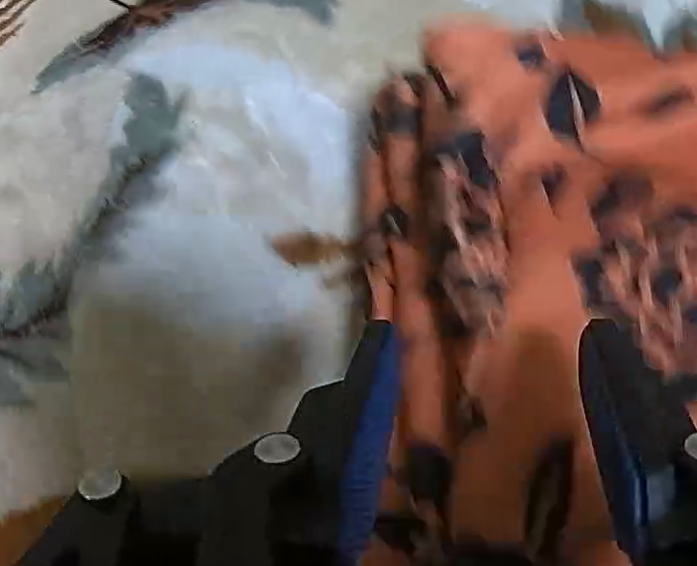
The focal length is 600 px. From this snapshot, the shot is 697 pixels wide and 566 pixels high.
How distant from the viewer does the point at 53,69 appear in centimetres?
25.1

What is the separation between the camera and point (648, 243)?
5.90 inches

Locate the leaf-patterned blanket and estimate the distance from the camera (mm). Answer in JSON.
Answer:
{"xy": [3, 196], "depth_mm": 217}

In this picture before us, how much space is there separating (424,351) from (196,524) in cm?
8.7

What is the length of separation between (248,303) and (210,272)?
0.015 metres

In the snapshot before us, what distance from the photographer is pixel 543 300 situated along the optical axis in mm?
143

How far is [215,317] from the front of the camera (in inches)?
6.92

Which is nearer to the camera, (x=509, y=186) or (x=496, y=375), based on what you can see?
(x=496, y=375)

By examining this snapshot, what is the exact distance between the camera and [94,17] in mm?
271

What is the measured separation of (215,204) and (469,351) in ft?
0.305

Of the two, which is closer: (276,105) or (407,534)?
(407,534)

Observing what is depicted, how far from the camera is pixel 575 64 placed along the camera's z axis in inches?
6.83

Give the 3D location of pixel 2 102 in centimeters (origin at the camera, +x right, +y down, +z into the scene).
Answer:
(-17.2, -7.5, 24.4)

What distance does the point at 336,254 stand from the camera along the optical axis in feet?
0.675

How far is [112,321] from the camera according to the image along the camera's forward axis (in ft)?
0.563

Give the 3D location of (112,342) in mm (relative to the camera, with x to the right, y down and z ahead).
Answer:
(-71, 20, 169)

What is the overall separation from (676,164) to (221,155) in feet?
0.484

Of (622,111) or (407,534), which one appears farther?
(622,111)
